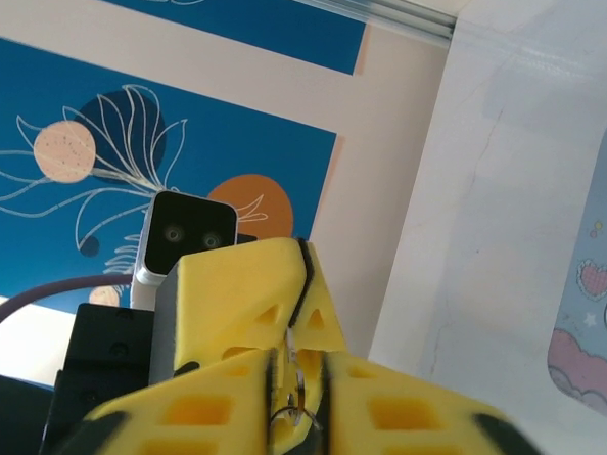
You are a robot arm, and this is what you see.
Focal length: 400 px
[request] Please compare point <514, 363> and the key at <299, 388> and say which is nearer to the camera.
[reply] the key at <299, 388>
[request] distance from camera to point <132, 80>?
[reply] 0.661 metres
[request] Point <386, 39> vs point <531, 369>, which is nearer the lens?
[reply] point <531, 369>
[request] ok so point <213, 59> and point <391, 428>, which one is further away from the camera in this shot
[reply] point <213, 59>
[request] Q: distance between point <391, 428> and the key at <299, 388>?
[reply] 0.036 metres
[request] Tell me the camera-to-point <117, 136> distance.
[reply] 0.657 metres
